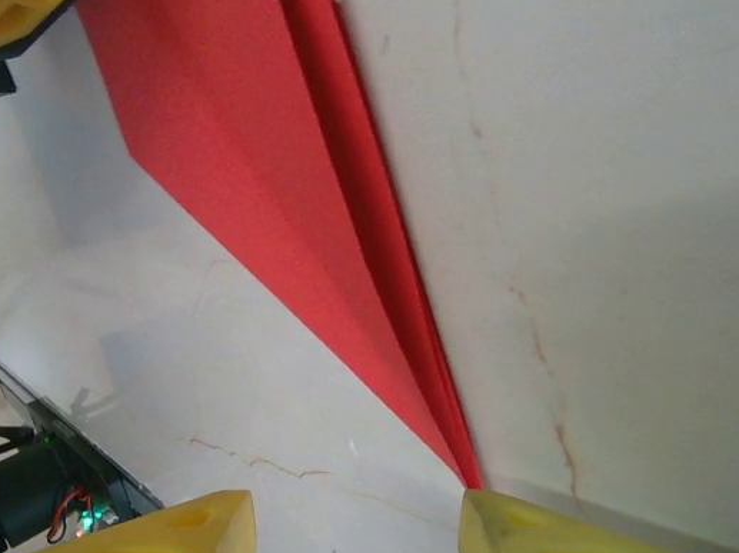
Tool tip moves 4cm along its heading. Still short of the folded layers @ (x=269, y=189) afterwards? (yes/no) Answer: Yes
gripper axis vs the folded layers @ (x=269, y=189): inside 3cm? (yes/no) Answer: No
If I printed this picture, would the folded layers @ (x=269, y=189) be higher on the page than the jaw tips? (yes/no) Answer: Yes
